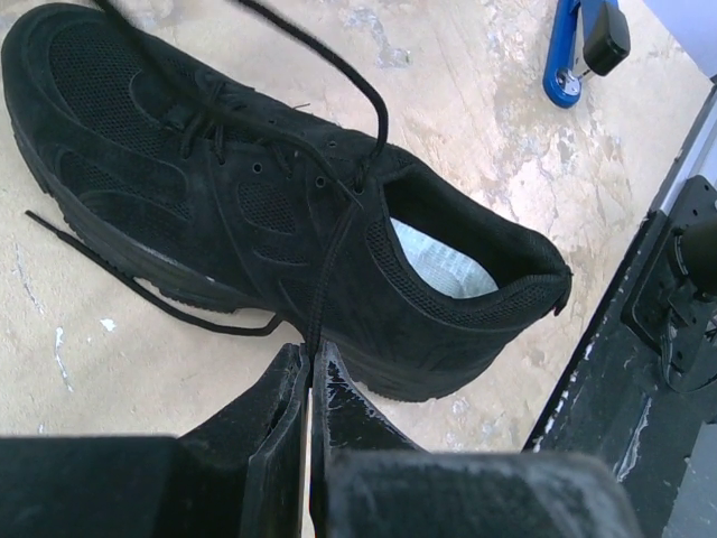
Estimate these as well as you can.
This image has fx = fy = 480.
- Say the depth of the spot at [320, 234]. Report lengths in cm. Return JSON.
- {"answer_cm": 19.7}
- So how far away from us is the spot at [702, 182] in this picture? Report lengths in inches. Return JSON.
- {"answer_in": 18.3}
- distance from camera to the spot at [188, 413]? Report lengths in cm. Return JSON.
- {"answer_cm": 23.4}
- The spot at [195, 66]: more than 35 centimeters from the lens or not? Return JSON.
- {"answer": false}
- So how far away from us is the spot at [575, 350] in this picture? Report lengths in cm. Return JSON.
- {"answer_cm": 36.0}
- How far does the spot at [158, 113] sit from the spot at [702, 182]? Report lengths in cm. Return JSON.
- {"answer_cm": 48.9}
